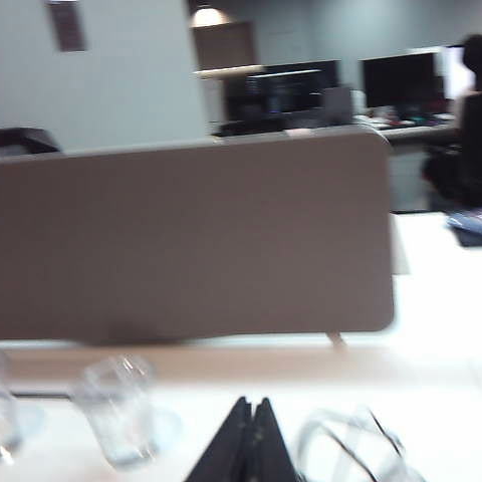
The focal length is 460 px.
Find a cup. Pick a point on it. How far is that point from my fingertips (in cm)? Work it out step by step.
Where the fingertips would meet: at (256, 417), depth ≈ 9.6 cm
Cup: at (110, 392), depth ≈ 52.1 cm
Forward = object depth - fingertip depth = 52.1 - 9.6 = 42.5 cm
Right of the fingertips ≈ -20.4 cm
Down from the fingertips ≈ 13.6 cm
Distance = √(forward² + right² + down²) = √(42.5² + (-20.4)² + 13.6²) = 49.1 cm
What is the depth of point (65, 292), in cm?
79.1
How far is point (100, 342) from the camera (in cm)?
82.2
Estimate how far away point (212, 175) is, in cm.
68.1
